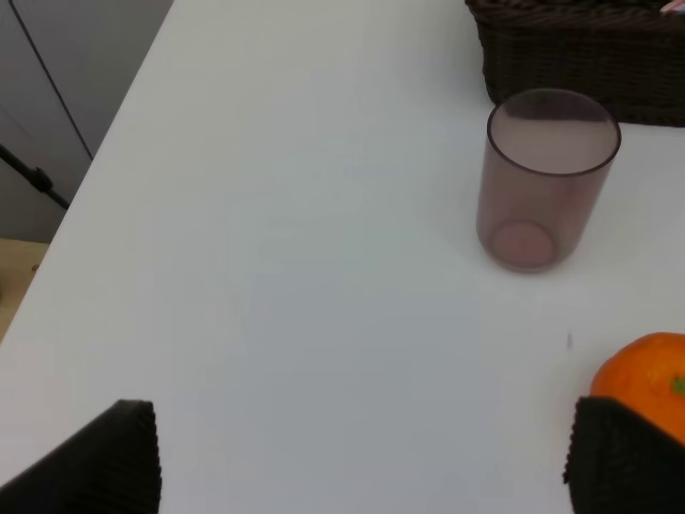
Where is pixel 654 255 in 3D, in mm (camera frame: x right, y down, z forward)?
(196, -4, 421)

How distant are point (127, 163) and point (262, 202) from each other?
0.11 meters

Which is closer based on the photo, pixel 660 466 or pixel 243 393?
pixel 660 466

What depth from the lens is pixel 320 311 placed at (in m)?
0.40

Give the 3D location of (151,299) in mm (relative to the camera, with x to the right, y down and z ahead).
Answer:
(-125, 24, 412)

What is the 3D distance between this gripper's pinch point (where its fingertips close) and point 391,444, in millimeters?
244

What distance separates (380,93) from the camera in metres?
0.51

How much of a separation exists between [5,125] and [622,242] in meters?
0.80

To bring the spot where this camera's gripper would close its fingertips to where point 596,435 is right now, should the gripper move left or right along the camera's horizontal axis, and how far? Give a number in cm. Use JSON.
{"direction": "right", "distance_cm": 3.8}

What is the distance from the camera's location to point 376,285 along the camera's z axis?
16.29 inches

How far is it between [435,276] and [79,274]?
0.23 meters

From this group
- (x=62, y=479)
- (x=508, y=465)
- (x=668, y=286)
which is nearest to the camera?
(x=62, y=479)

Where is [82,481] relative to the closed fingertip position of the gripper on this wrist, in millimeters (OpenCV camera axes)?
(-41, 1, -32)

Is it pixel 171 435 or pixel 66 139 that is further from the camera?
pixel 66 139

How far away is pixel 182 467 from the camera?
35.2 cm

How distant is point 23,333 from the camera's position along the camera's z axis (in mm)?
400

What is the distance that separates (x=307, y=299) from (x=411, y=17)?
29.3 centimetres

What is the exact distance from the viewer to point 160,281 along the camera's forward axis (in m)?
0.42

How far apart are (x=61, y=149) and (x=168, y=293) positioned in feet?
2.07

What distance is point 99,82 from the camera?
85.7cm

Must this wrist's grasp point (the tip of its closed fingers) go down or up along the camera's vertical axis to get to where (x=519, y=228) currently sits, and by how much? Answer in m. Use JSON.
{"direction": "up", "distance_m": 0.049}

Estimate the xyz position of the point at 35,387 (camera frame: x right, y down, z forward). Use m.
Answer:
(-0.181, 0.073, 0.379)

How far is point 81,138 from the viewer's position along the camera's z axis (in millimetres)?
931

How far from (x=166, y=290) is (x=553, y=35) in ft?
0.97

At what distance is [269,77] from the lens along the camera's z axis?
526mm

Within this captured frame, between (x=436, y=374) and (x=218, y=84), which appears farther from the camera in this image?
(x=218, y=84)

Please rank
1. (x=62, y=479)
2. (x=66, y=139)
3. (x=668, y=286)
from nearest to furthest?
1. (x=62, y=479)
2. (x=668, y=286)
3. (x=66, y=139)
